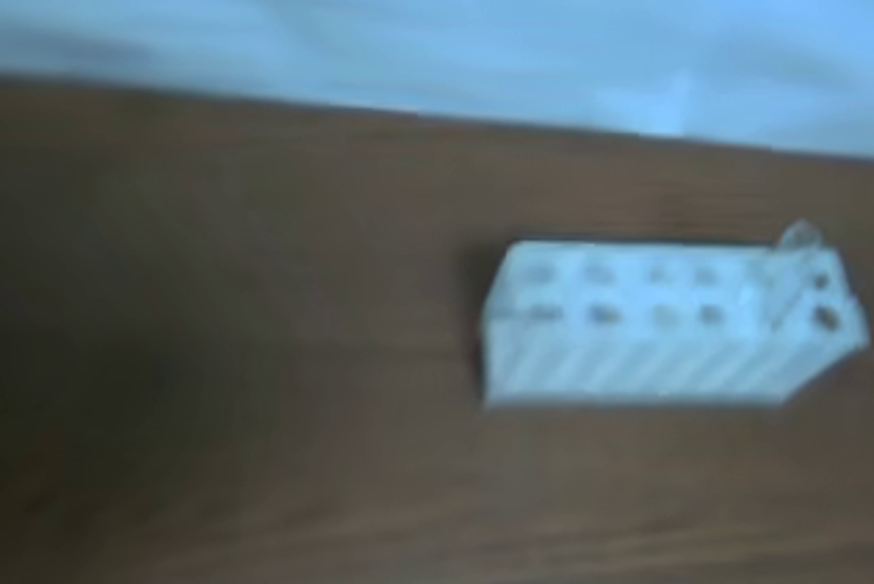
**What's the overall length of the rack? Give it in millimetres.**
197

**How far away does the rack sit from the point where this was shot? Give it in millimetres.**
450

